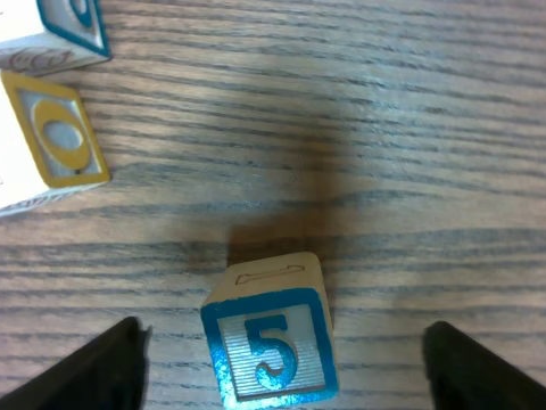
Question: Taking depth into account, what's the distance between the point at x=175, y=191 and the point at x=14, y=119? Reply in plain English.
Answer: A straight line from the point at x=175, y=191 to the point at x=14, y=119 would be 4.5 centimetres long.

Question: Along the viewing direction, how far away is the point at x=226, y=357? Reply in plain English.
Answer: The distance between the camera and the point at x=226, y=357 comes out to 8.5 centimetres.

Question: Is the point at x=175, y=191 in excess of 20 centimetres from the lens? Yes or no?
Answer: no

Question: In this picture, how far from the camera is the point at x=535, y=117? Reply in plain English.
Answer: The point at x=535, y=117 is at a depth of 10.5 centimetres.

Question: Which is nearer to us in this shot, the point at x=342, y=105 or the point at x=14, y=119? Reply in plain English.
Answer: Of the point at x=342, y=105 and the point at x=14, y=119, the camera is closer to the point at x=14, y=119.

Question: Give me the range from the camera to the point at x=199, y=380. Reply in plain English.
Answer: Measured from the camera, the point at x=199, y=380 is 12.7 centimetres away.

